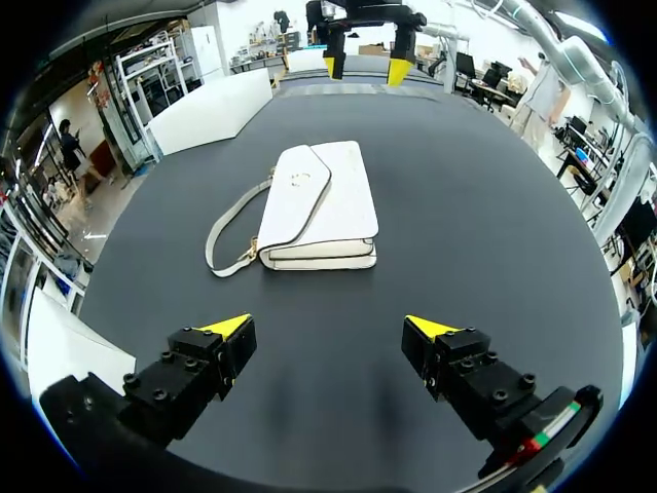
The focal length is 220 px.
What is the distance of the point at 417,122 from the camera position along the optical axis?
0.52 m

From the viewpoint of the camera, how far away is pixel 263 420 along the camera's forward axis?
6.53 inches

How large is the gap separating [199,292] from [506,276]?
437mm

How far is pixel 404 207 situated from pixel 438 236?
7.1cm

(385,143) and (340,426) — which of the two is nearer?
(340,426)

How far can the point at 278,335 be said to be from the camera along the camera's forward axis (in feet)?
0.73

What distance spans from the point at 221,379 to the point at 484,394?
9.5cm

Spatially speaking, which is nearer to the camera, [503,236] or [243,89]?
[503,236]

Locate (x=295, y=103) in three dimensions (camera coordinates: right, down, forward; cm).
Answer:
(-12.0, -52.6, 66.8)

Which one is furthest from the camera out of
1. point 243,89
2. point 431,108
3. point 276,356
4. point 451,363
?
point 431,108

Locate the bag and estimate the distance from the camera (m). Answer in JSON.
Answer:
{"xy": [319, 209], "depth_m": 0.253}

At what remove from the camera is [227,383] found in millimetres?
74

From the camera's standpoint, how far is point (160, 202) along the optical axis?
39.0 cm

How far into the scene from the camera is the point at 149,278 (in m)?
0.27

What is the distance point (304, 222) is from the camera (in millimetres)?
239

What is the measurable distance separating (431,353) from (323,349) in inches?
6.21

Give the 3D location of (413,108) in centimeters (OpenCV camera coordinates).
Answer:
(29.5, -47.7, 60.0)

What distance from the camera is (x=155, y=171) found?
1.633ft
